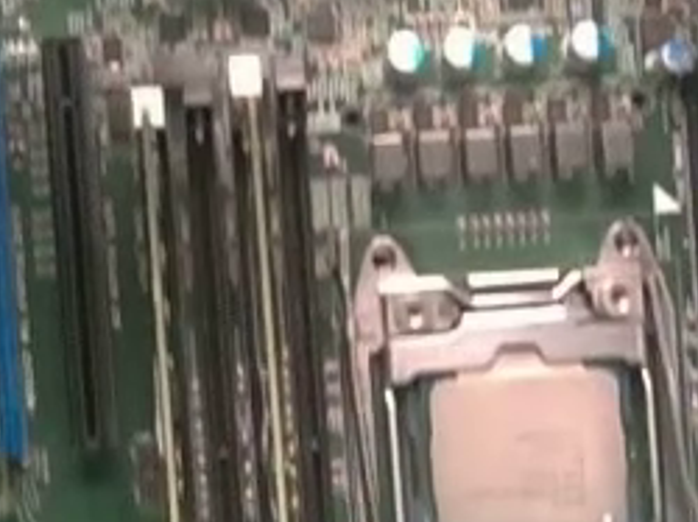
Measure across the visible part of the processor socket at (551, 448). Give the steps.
Physical span ~ 6.8 cm
Endpoints: (362, 464), (660, 440)
Apparent span = sqrt((660 - 362)**2 + (464 - 440)**2) = 299 px
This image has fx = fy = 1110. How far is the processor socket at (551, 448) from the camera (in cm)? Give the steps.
Depth = focal length * physical span / apparent span = 1110 * 6.8 / 299 = 25.2 cm
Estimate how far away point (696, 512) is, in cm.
25.1
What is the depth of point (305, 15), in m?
0.251
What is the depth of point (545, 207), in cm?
25.4
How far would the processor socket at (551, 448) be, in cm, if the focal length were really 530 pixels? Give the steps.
Depth = focal length * physical span / apparent span = 530 * 6.8 / 299 = 12.1 cm
